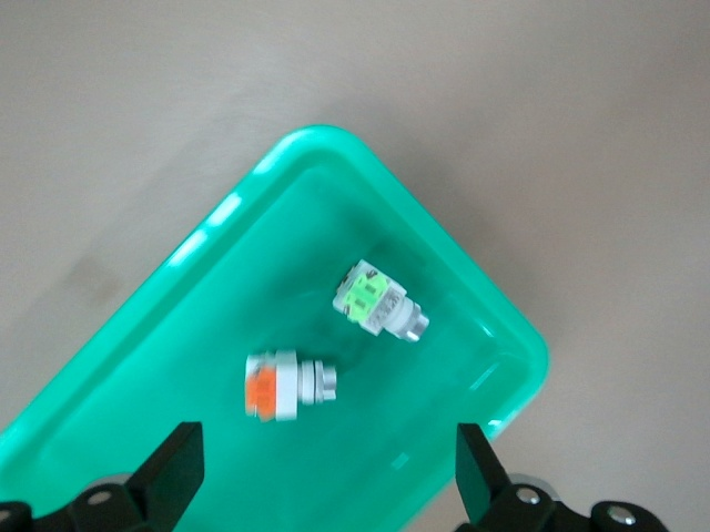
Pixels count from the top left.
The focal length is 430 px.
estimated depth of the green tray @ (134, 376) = 0.305 m.
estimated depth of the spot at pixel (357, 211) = 0.306 m.
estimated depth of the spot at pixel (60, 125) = 0.262 m.
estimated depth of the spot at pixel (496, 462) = 0.122 m.
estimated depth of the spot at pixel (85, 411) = 0.301 m.
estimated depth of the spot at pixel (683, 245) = 0.369 m.
